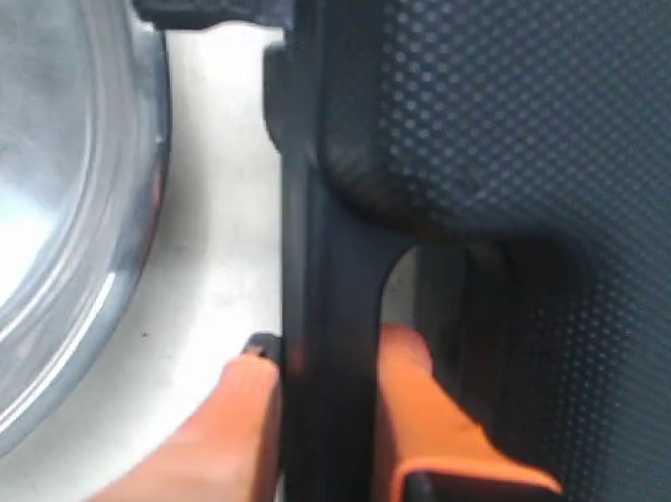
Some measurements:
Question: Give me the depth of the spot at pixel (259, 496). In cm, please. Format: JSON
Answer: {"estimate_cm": 6.7}

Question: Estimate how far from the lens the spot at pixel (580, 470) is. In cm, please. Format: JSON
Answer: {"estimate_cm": 9.3}

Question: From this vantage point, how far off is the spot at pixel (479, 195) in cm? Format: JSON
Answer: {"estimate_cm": 7.5}

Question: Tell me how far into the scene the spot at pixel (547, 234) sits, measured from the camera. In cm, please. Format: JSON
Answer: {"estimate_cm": 8.0}

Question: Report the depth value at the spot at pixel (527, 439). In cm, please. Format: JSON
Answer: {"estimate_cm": 9.6}

